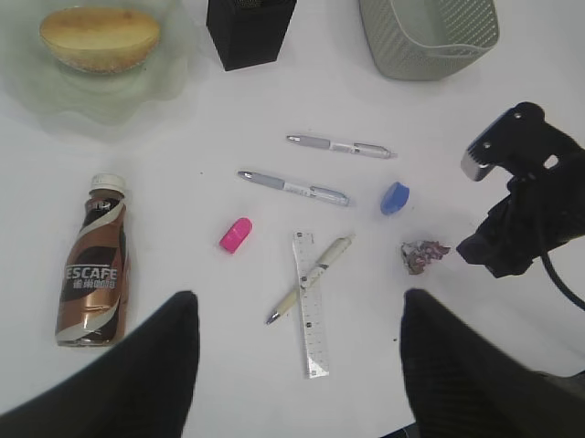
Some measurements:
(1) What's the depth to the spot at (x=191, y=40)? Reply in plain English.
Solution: Roughly 20.2 inches from the viewpoint.
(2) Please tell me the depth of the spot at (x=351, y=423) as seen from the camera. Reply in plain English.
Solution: Roughly 18.8 inches from the viewpoint.
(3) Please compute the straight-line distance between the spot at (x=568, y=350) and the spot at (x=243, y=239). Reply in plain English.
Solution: My estimate is 17.2 inches.
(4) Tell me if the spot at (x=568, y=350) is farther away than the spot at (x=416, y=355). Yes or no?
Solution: yes
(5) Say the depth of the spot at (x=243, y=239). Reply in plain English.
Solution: Roughly 18.7 inches from the viewpoint.
